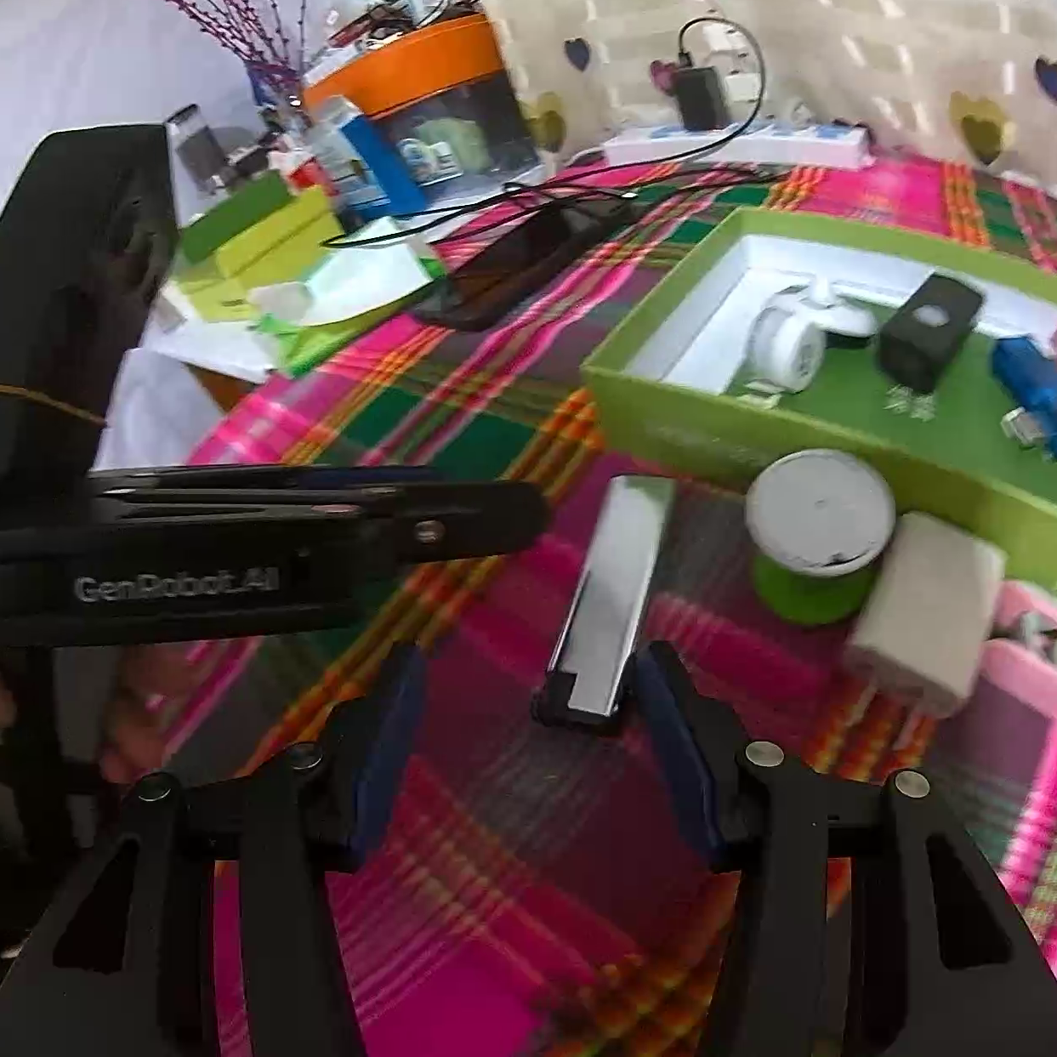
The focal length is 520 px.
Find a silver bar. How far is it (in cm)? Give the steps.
Location: (610, 598)
Opposite edges: (576, 591), (645, 615)
Apparent span = sqrt((645 - 576)**2 + (615 - 591)**2) = 73 px
Real span ~ 1.9 cm
Distance from the camera = focal length * real span / apparent span = 520 * 1.9 / 73 = 13.5 cm
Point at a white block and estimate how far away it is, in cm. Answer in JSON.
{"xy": [924, 610], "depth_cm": 8.9}
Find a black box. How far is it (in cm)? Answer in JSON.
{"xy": [930, 327], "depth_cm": 13.1}
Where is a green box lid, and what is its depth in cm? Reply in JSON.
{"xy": [852, 453], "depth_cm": 10.7}
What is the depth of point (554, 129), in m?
0.45
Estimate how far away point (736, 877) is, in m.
0.09
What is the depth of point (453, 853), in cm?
11.0
